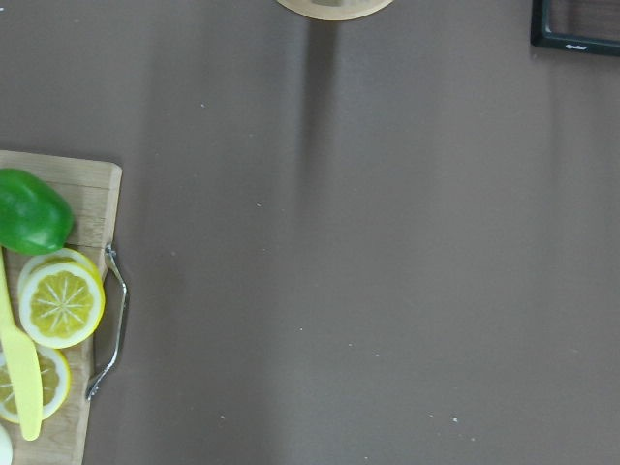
> Depth ordering question: the point at (34, 428) in front of the point at (472, 33) relative to the camera?
Options: Yes | No
Yes
> Distance of the cutting board at pixel (92, 203) from the lens?
Options: 22 cm | 14 cm | 33 cm | 9 cm
33 cm
> From the camera, how far is the point at (259, 442)?
Options: 34 cm | 70 cm
34 cm
> How far from the camera would you say the point at (578, 237) is?
Options: 14 cm | 22 cm | 36 cm | 57 cm
36 cm
> How far does the camera sit from the point at (236, 376)?
Options: 34 cm | 127 cm | 66 cm
34 cm
> distance camera the point at (207, 326)
Options: 73 cm | 35 cm | 155 cm
35 cm
